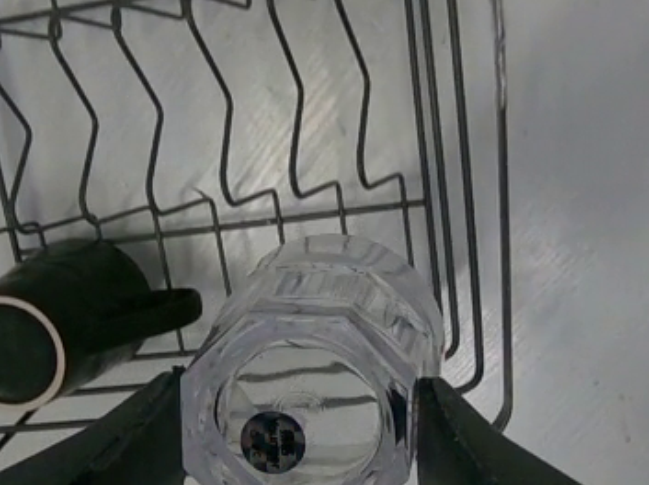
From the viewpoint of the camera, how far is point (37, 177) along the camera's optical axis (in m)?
0.377

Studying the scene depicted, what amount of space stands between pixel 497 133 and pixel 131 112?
0.592ft

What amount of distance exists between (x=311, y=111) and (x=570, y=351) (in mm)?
179

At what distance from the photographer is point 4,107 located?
373mm

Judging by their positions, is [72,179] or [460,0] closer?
[460,0]

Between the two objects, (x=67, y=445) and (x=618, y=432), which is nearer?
(x=67, y=445)

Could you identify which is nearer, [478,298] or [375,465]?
[375,465]

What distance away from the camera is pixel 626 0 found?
0.336 metres

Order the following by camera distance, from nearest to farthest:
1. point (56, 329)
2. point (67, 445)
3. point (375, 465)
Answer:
point (67, 445) < point (375, 465) < point (56, 329)

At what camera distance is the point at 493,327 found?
0.367m

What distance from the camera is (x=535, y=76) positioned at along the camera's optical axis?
0.345 metres

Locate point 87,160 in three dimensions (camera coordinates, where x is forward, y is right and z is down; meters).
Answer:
(0.371, -0.120, -0.041)

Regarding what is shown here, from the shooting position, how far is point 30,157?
37.6 cm

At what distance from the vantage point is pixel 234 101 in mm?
360

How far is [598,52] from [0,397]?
0.305 meters

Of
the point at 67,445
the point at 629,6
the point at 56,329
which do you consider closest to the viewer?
the point at 67,445

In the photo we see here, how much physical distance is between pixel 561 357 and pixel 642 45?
15.5 cm

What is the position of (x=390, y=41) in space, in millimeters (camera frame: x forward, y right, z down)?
(349, 31, -94)

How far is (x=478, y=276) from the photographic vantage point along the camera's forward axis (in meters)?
0.363

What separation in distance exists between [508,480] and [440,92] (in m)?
0.283

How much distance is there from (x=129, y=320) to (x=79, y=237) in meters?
0.079

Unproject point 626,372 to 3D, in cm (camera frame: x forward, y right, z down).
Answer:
(36.4, 15.5, 6.7)

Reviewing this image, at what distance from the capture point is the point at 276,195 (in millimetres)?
364
